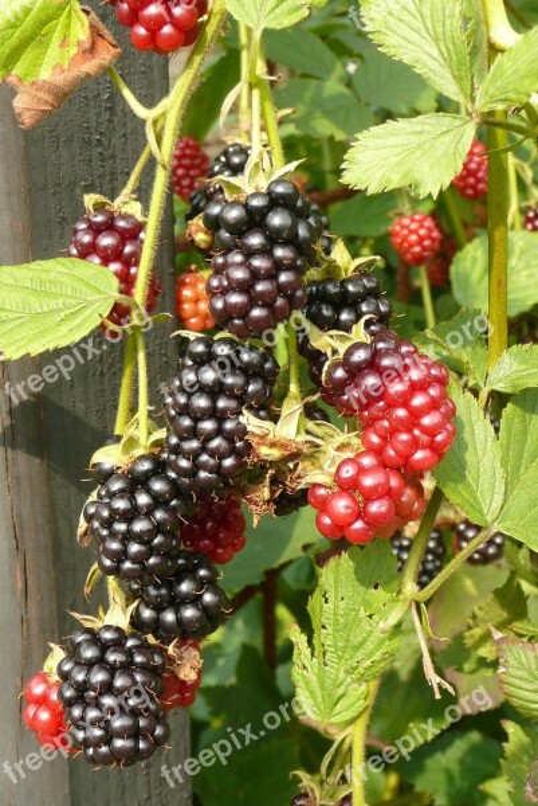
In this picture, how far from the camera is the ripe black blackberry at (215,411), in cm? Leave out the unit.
27

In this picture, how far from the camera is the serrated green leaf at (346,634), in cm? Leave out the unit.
30

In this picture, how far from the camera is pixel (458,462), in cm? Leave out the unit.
30

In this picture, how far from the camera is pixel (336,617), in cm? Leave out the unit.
30

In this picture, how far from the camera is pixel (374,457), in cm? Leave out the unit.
26

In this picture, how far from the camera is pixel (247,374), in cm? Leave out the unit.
27

